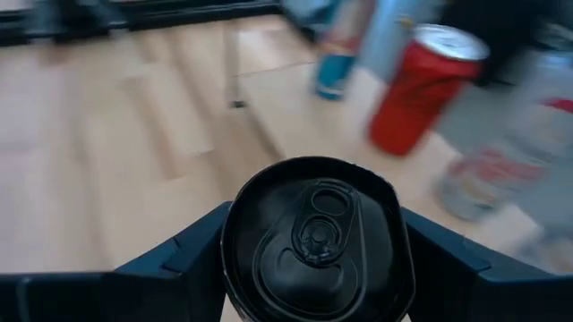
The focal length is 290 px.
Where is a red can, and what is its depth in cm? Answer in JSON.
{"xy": [446, 52], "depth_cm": 23.3}
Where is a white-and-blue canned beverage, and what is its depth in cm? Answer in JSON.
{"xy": [341, 41], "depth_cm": 30.9}
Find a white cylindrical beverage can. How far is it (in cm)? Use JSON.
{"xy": [494, 173], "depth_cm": 23.2}
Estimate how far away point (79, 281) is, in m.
0.035
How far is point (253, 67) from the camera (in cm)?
47.8
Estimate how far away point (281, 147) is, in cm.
31.1
